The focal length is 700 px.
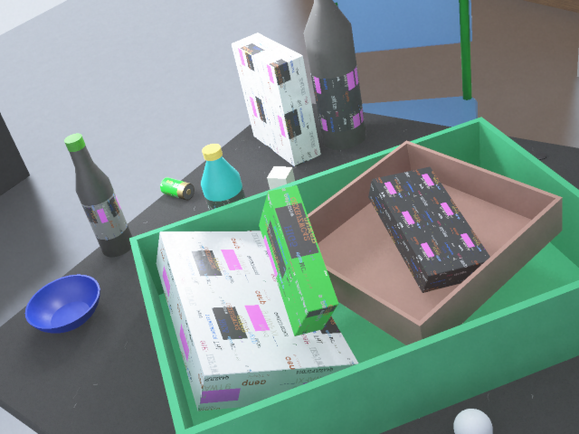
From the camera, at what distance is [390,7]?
2.116 meters

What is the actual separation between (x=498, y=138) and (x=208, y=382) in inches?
23.77

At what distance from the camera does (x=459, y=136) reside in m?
1.155

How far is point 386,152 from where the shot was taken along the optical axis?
3.701ft

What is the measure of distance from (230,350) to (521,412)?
13.92 inches

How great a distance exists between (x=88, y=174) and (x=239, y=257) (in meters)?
0.315

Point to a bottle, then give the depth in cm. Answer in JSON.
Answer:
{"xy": [99, 201], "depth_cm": 117.0}

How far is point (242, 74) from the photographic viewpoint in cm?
139.4

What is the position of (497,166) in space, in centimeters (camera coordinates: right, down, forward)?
(33.3, -8.1, 114.5)

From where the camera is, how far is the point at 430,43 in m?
2.164

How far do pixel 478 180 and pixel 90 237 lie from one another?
2123mm

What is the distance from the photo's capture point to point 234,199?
1.117 meters

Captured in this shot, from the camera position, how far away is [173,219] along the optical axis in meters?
1.301

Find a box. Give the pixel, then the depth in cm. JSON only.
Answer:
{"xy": [277, 98], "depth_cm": 129.1}

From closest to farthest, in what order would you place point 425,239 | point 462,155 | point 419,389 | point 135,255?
1. point 419,389
2. point 425,239
3. point 135,255
4. point 462,155

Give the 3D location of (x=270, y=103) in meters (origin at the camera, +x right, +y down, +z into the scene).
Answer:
(-0.035, -0.215, 1.330)

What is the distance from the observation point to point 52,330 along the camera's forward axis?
1.062 m

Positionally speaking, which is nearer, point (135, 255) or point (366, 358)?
point (366, 358)

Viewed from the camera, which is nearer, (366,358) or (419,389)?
(419,389)
